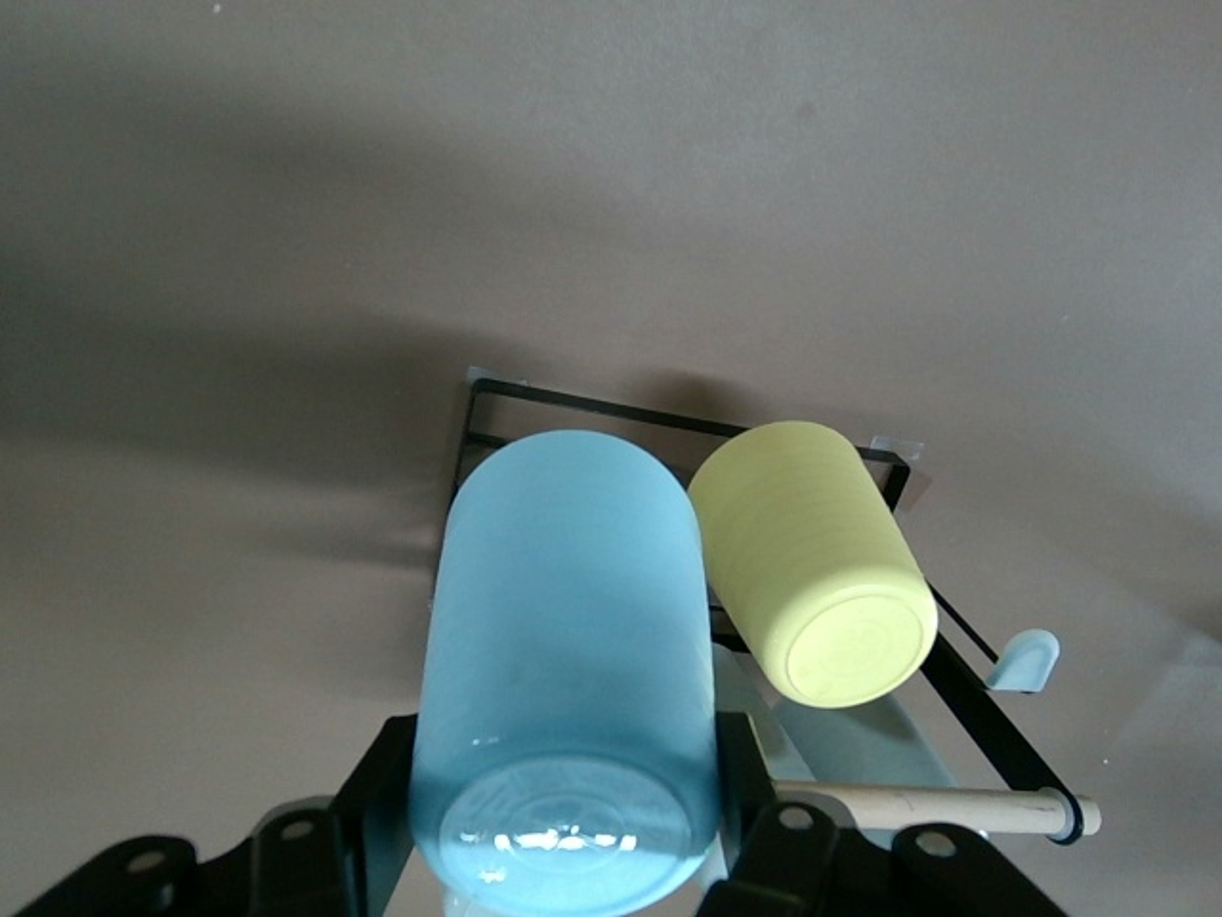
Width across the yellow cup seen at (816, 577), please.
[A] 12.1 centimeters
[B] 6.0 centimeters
[B] 6.0 centimeters
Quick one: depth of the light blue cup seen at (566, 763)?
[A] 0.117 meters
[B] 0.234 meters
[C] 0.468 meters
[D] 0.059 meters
[A] 0.117 meters
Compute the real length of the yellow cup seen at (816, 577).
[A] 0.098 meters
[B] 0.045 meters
[A] 0.098 meters
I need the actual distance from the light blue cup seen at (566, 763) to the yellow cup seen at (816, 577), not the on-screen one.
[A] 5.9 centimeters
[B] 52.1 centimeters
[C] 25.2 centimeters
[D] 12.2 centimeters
[D] 12.2 centimeters
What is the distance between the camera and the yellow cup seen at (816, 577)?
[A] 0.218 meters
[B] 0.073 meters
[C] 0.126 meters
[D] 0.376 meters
[A] 0.218 meters
